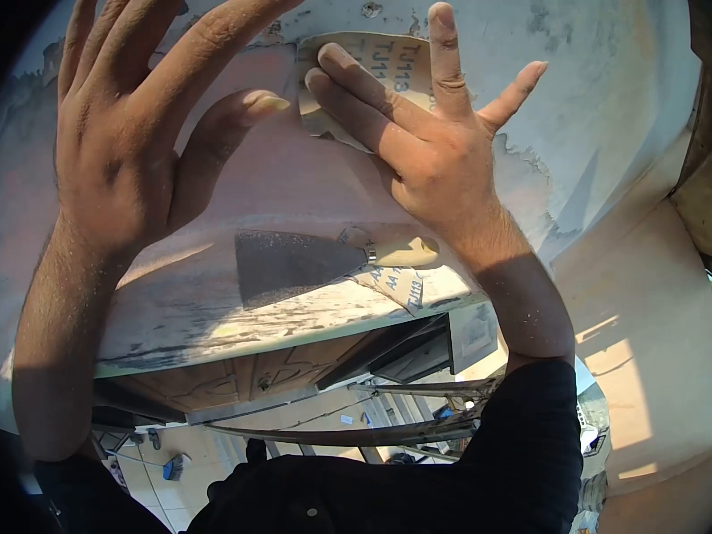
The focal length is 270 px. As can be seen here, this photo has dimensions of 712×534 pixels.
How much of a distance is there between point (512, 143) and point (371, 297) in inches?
9.23

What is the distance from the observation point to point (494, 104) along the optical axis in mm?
141

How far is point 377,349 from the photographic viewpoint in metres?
1.55

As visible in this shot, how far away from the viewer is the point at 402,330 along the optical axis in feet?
4.53

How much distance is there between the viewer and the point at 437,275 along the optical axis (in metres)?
0.32

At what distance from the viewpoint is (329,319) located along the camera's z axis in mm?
232

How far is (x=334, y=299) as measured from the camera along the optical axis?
0.24 metres

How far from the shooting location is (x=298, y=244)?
0.801 feet

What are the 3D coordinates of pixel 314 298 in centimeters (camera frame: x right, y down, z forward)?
(-3.6, 2.7, 23.1)

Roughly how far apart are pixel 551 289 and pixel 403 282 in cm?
16.9

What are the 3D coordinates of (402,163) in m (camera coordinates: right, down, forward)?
(0.026, -0.061, 0.150)

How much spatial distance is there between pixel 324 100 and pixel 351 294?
0.17m

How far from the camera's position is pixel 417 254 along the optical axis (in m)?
0.28

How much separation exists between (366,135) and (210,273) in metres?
0.16

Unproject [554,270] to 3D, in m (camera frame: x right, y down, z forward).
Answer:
(1.039, 0.017, 1.163)

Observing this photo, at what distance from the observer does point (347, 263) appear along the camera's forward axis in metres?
0.26
